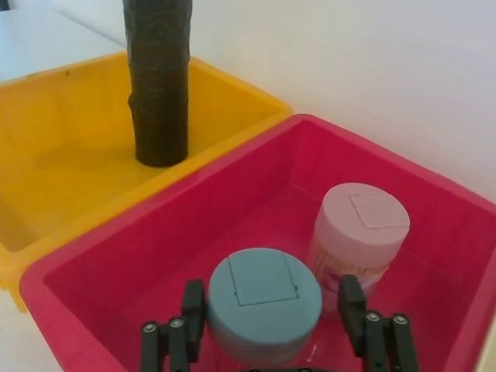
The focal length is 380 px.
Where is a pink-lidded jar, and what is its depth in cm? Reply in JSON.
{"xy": [361, 232], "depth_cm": 19.8}
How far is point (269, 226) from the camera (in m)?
0.30
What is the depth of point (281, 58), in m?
0.37
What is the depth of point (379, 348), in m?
0.14
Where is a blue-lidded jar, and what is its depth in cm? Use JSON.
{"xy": [263, 302], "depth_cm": 15.4}
